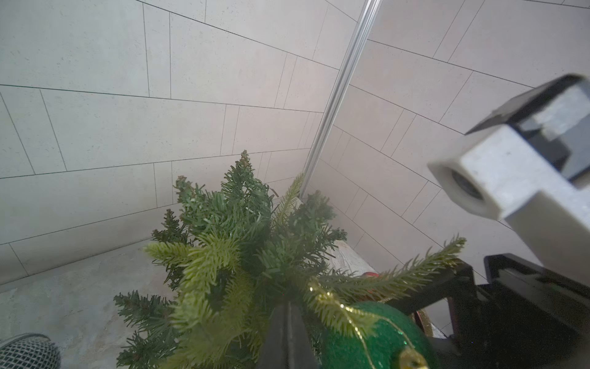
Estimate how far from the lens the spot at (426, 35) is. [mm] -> 523 mm
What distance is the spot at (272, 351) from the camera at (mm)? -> 65 mm
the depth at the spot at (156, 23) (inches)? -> 13.0 in
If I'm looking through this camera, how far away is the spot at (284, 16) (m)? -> 0.454 m
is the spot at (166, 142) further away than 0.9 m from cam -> no
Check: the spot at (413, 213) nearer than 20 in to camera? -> no
